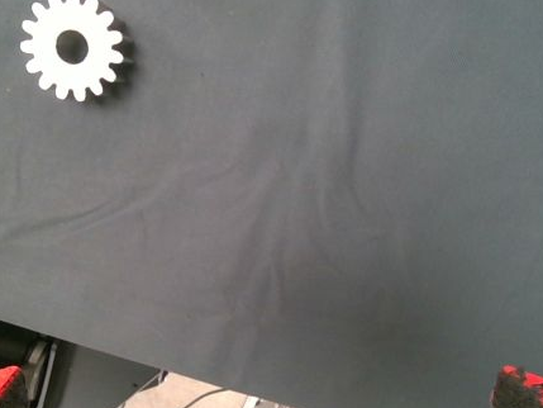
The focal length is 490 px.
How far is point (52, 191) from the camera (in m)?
0.288
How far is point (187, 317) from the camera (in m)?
0.313
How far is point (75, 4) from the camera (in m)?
0.243
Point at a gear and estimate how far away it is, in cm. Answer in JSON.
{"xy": [72, 41], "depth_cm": 25.3}
